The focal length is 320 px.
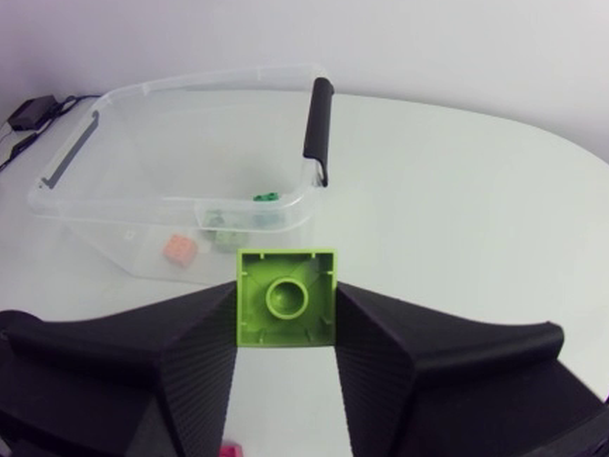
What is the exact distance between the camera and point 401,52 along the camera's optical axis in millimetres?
461

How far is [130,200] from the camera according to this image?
0.652 feet

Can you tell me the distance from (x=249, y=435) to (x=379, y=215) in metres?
0.288

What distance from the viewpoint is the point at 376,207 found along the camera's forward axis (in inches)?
15.56

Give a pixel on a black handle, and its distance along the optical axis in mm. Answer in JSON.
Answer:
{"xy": [315, 123], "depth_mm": 217}

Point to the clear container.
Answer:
[191,165]

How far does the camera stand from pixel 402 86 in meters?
0.516

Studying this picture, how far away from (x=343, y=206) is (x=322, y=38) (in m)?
0.306

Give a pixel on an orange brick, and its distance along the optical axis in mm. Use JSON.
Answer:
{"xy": [182, 253], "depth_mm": 284}

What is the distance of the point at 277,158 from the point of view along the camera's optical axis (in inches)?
14.41

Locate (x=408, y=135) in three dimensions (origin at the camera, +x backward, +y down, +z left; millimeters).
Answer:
(-468, -143, -164)

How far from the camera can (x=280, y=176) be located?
38.8 cm

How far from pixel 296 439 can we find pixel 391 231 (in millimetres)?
253

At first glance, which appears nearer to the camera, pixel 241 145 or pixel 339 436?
pixel 339 436

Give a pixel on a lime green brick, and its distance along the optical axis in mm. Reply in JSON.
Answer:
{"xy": [286, 284], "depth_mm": 102}

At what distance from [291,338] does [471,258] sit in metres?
0.311

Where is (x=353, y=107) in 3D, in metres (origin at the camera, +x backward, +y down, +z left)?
(-0.525, -0.209, -0.087)

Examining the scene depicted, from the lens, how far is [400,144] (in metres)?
0.459

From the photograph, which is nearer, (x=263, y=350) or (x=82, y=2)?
(x=263, y=350)

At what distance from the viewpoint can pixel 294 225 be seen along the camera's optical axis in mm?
189

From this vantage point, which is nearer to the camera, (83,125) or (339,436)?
(339,436)
